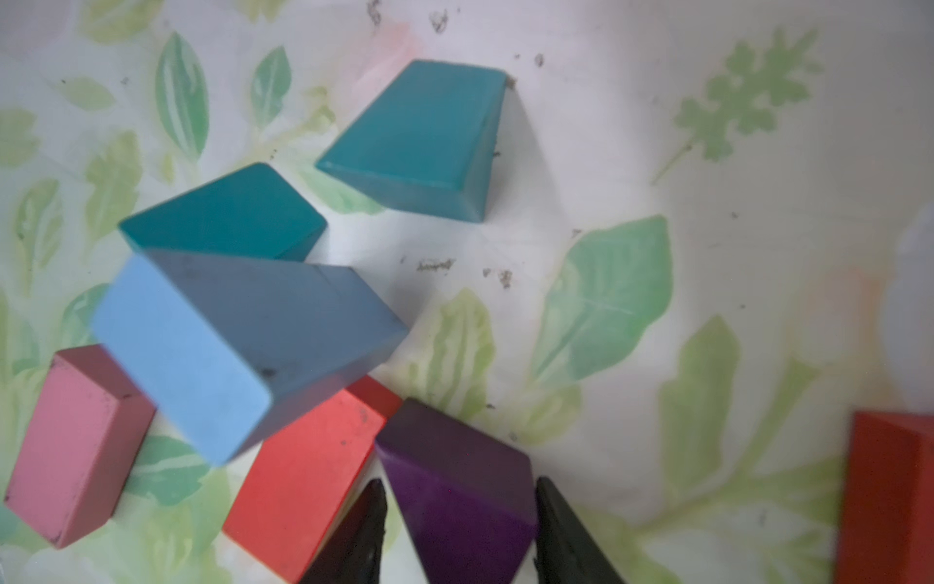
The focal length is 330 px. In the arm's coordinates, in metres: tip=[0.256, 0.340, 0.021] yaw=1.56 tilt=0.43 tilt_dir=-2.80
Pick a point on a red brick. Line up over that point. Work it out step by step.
Red brick: at (303, 470)
Where the gripper would land: (460, 491)
Offset right in the image ≈ -0.048 m
Offset up in the image ≈ 0.003 m
Image right, in the arm's axes = (cos(yaw), sin(yaw)) = (cos(1.56), sin(1.56)) = (0.011, 1.000)
Image up, in the arm's axes = (-sin(yaw), cos(yaw)) = (-1.000, 0.011)
Move = offset right * image right + offset up * image up = -0.048 * (0.011, 1.000) + 0.003 * (-1.000, 0.011) = (-0.004, -0.048) m
New position = tip + move = (0.256, 0.340) + (-0.004, -0.048) = (0.252, 0.292) m
Length of the move = sqrt((-0.004)^2 + (-0.048)^2) = 0.048 m
Lined up before moving (within 0.02 m)? 0.048 >= 0.02, so no
